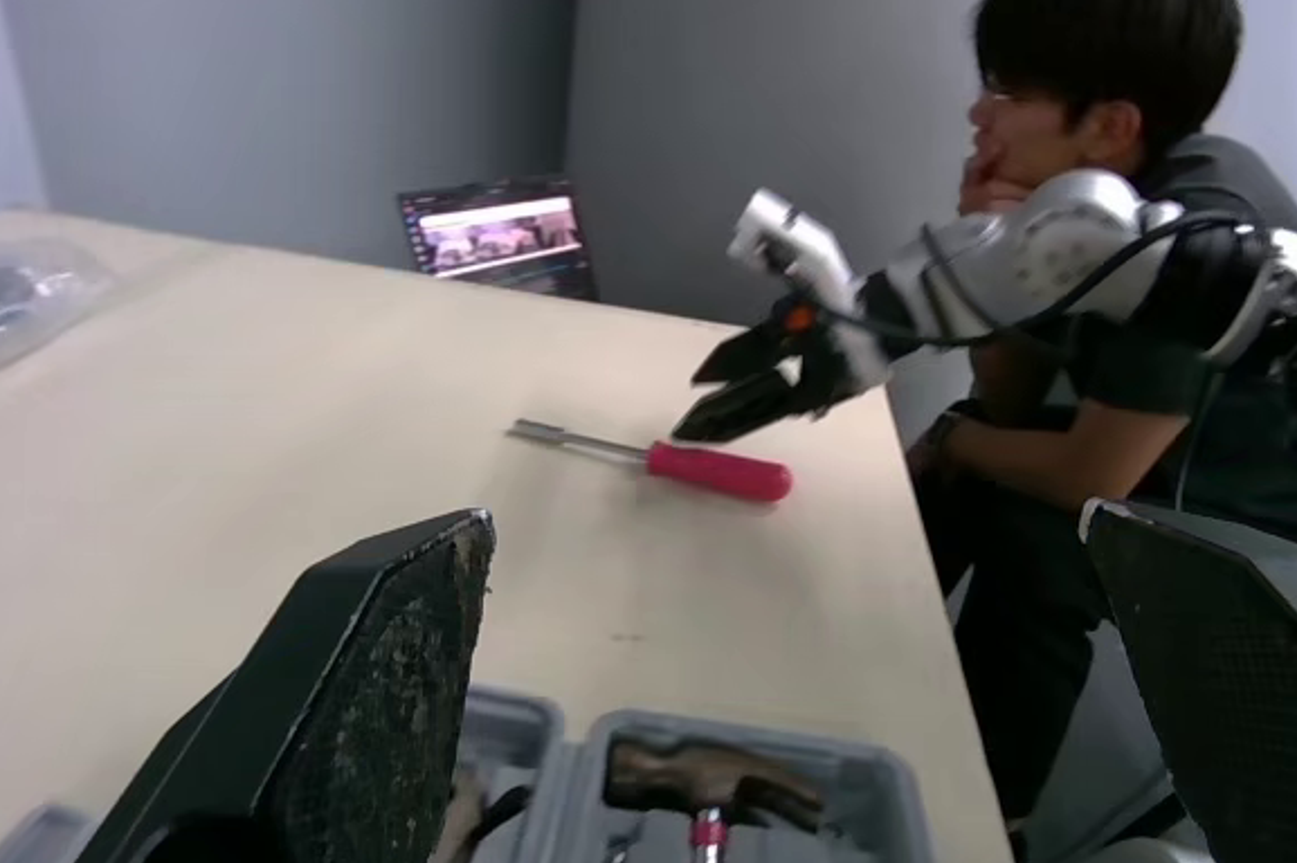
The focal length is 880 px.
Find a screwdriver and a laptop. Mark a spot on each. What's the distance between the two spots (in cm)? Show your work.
Screwdriver: pixel (740, 477), depth ≈ 49.7 cm
Laptop: pixel (511, 232), depth ≈ 107.6 cm
Offset across the image ≈ 39.0 cm
Depth offset = 107.6 - 49.7 = 57.9 cm
Total distance = √(offset across the image² + depth offset²) = √(39.0² + 57.9²) = 69.8 cm
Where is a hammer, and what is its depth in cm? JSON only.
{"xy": [704, 780], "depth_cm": 29.3}
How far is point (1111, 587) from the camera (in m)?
0.100
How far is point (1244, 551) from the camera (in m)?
0.076
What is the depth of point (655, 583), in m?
0.421
